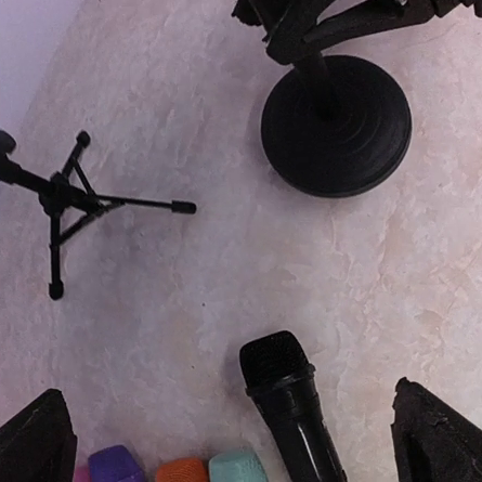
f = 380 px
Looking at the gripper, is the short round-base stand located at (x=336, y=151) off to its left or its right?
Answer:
right
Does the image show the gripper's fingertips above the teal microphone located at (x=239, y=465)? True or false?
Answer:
true
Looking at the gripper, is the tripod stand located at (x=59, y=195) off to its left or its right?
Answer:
left
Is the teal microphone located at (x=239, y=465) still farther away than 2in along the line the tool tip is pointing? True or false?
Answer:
true
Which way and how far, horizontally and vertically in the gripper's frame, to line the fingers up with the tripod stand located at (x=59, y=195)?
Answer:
14.9cm to the left / 3.1cm down
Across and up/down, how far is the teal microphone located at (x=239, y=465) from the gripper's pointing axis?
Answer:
0.8cm to the right / 17.0cm down
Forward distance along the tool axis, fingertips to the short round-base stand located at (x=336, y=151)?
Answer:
18.7cm
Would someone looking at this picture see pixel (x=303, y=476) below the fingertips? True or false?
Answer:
true
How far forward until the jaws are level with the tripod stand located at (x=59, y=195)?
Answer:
23.3cm
